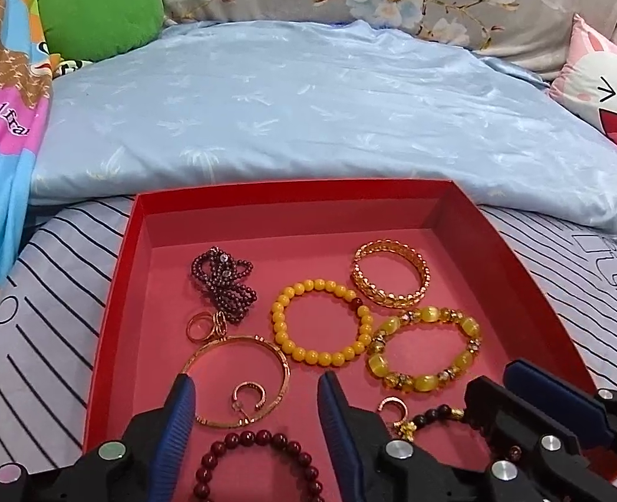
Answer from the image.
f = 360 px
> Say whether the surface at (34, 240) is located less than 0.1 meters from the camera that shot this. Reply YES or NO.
NO
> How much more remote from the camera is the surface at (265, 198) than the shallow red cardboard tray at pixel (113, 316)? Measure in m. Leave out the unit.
0.094
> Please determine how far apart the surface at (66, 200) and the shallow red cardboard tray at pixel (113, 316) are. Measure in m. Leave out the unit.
0.197
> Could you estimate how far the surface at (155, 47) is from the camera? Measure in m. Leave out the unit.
0.671
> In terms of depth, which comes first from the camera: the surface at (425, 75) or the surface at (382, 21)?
surface at (425, 75)
